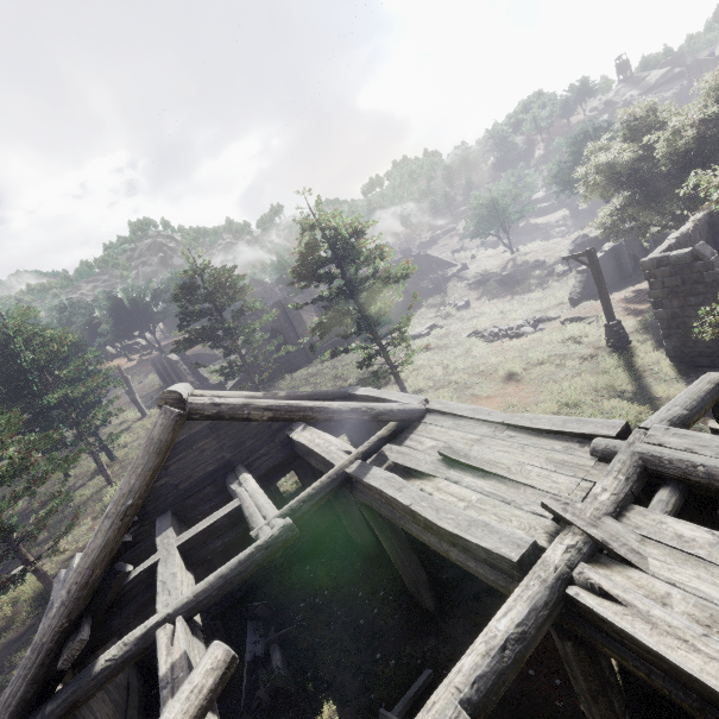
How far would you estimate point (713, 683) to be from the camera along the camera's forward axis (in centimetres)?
279

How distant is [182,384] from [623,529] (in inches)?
336

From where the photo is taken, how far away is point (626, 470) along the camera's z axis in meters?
4.80

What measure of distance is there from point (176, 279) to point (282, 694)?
7270cm

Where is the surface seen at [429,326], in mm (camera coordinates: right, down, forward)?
(6204, -2932, 33378)

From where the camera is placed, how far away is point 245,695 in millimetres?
9201

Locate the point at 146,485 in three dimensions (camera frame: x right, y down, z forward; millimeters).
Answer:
(-3460, 2052, 6292)

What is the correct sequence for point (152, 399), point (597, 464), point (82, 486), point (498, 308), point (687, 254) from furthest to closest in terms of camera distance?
1. point (152, 399)
2. point (498, 308)
3. point (82, 486)
4. point (687, 254)
5. point (597, 464)

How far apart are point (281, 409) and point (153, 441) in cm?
217

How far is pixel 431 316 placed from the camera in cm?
3918

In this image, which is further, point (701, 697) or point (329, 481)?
point (329, 481)

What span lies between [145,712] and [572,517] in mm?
11576

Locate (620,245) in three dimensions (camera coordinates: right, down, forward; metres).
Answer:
(21.34, -9.30, 30.47)

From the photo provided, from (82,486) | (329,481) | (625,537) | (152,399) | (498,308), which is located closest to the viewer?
(625,537)

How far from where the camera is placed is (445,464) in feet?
22.5

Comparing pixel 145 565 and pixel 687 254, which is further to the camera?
pixel 687 254

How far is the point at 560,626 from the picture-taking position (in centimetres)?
436

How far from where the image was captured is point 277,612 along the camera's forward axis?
11038mm

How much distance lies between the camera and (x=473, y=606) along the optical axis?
30.6 feet

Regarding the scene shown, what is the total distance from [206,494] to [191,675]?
6792 millimetres

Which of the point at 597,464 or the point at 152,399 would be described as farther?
the point at 152,399

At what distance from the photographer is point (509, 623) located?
148 inches

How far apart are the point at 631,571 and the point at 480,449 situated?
117 inches
